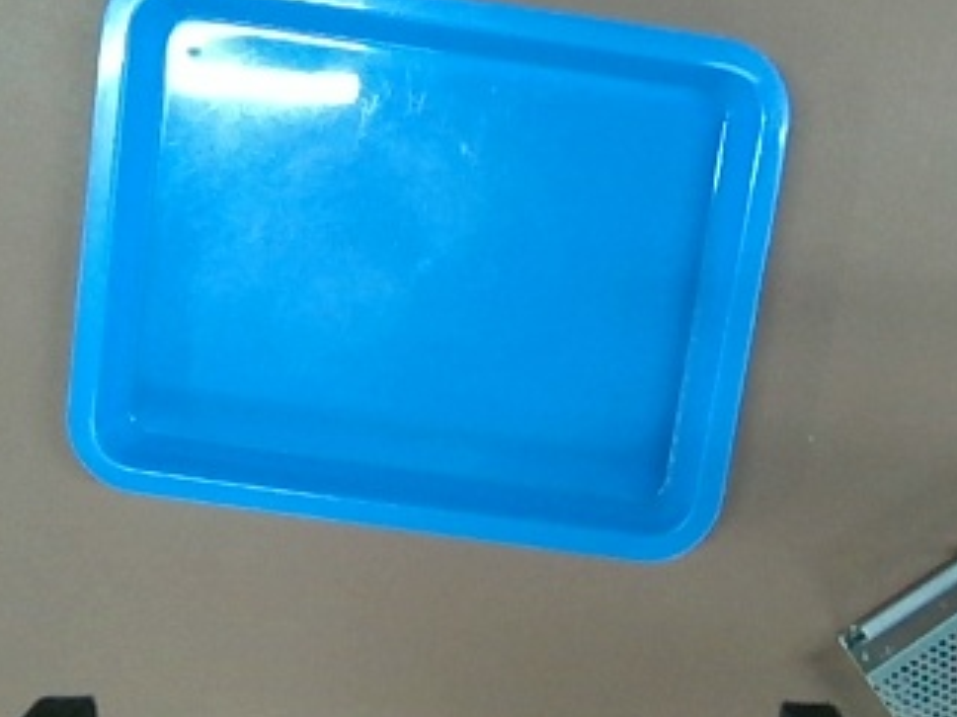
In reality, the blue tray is 33.2 centimetres wide.
